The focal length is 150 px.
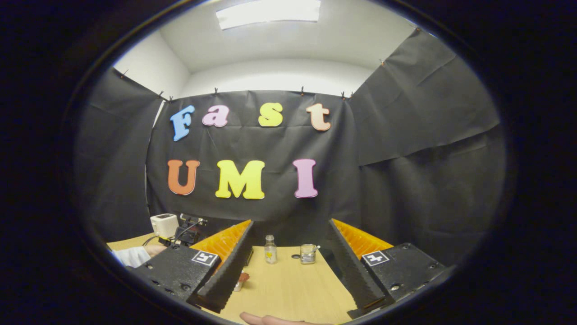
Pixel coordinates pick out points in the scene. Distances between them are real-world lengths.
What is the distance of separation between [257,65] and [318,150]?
5.600 feet

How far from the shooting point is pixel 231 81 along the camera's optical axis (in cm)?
143.1

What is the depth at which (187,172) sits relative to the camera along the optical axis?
92.7 centimetres

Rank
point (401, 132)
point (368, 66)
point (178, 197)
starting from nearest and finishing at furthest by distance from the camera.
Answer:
point (401, 132)
point (178, 197)
point (368, 66)

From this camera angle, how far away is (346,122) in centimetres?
111.8

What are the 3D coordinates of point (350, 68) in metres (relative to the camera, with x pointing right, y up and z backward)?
(0.958, 1.728, -1.643)

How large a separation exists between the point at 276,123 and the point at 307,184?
1.896 ft

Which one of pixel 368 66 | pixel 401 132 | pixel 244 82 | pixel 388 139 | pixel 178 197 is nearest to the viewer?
pixel 401 132

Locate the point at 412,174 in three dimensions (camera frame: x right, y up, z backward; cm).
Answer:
(61.7, -5.0, -53.0)

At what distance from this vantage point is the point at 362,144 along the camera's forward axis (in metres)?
0.996

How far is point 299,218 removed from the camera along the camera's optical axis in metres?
0.967

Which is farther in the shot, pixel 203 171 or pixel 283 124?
pixel 283 124

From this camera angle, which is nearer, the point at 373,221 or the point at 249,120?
the point at 373,221

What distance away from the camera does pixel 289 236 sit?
3.048 feet

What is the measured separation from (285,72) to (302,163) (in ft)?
4.689

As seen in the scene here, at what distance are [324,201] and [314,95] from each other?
3.480 ft

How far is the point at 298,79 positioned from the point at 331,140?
1.050 meters

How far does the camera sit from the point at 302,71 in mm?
1530

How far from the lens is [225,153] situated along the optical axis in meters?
1.009

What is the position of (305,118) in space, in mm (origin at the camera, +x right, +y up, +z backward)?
(128, 429, -1114)

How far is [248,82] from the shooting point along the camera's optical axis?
1.414 m

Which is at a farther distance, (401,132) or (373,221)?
(373,221)

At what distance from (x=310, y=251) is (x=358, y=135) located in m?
0.993
